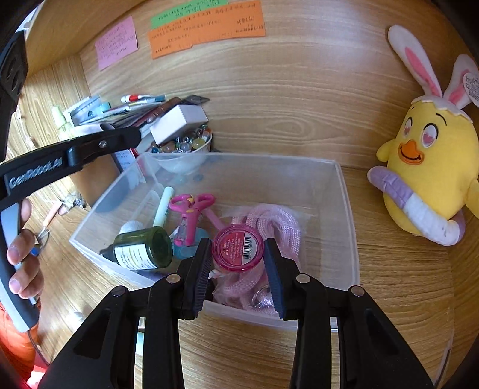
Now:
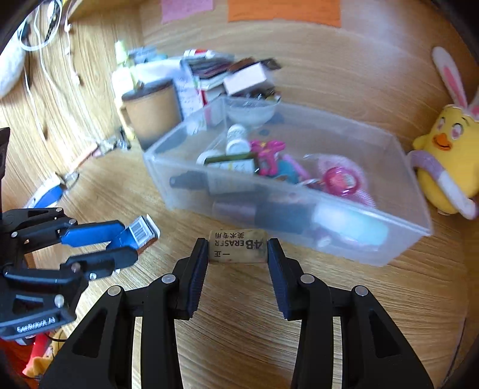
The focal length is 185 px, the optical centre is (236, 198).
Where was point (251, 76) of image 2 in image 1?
[174, 121]
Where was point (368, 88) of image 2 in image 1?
[311, 100]
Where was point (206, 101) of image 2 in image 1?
[137, 155]
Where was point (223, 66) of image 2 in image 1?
[149, 113]
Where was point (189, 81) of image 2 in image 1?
hidden
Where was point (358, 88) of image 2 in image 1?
[299, 103]
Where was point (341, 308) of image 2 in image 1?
on the gripper
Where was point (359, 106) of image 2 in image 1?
[304, 123]
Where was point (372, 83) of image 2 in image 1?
[315, 94]
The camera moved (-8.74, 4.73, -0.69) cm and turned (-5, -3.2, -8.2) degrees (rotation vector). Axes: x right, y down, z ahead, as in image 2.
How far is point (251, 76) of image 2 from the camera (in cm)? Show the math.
Match in image 1: (174, 121)
Lens distortion: too large to triangulate
Depth by eye ≈ 25.3 cm
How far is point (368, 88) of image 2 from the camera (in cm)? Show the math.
Match in image 1: (311, 100)
Lens distortion: too large to triangulate
Depth by eye ≈ 22.1 cm
